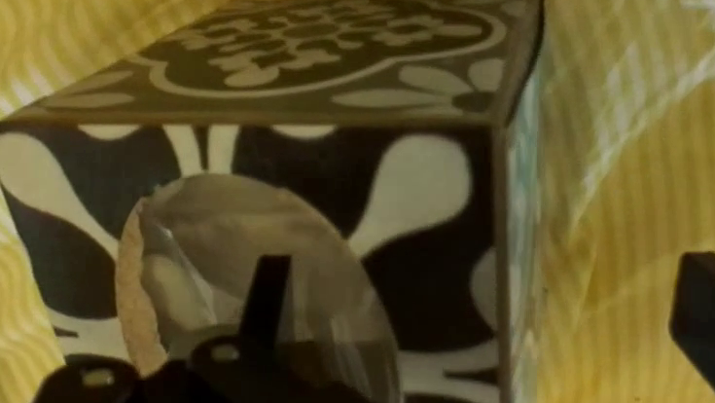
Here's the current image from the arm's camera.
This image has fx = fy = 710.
Of the surface at (277, 146) and the surface at (114, 327), the camera is closer to the surface at (277, 146).
Between the surface at (486, 297) and the box at (311, 54), the nearer to the camera turns out to be the surface at (486, 297).
Looking through the camera, the surface at (686, 18) is about 9.1 in away.
As the crow flies, the box at (311, 54) to the surface at (486, 297) is 2.8 in.
The surface at (708, 365) sits 5.6 in from the camera.
